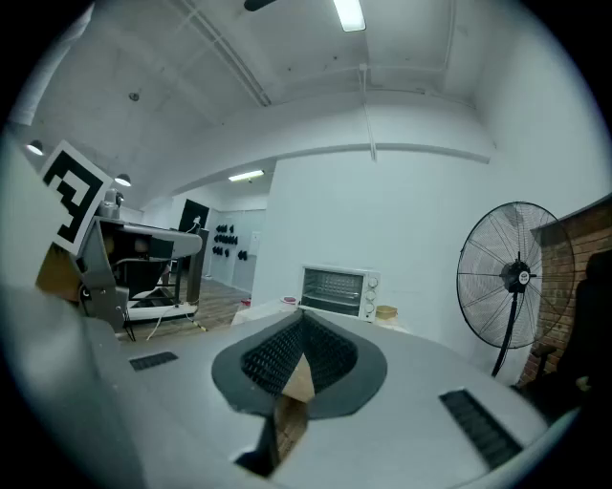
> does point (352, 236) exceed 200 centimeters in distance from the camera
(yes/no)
no
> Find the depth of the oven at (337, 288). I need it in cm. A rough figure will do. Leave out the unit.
91
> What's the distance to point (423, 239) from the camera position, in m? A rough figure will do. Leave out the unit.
0.87
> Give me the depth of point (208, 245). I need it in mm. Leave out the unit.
4014
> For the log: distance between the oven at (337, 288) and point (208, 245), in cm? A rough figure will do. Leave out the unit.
449
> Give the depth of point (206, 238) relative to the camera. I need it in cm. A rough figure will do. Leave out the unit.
186
